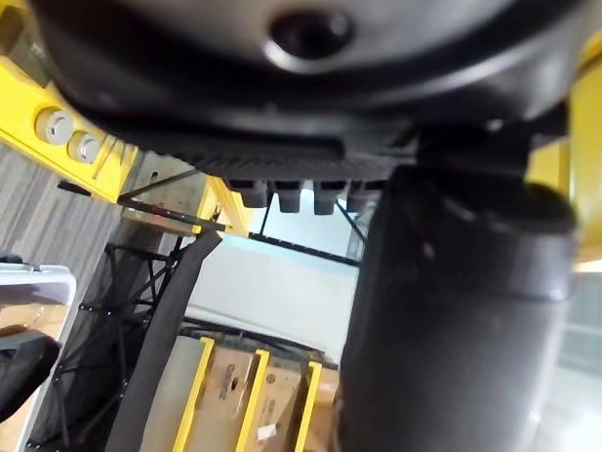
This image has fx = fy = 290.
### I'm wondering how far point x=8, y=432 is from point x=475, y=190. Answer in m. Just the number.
0.70

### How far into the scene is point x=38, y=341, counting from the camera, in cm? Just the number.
44

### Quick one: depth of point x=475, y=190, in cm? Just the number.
5

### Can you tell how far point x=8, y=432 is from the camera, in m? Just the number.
0.43

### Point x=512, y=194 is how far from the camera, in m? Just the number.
0.04

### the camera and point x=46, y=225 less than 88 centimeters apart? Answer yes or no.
no

